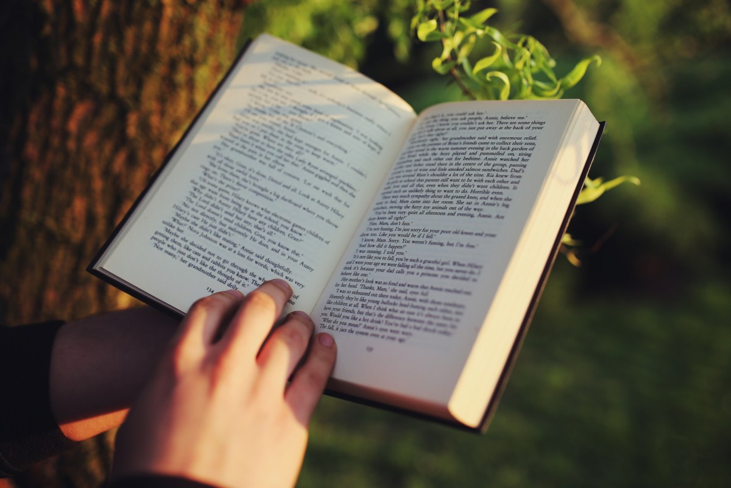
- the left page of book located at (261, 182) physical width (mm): 127
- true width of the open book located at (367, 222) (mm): 242
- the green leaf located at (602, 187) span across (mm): 10
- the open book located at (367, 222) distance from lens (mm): 430
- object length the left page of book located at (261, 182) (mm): 202
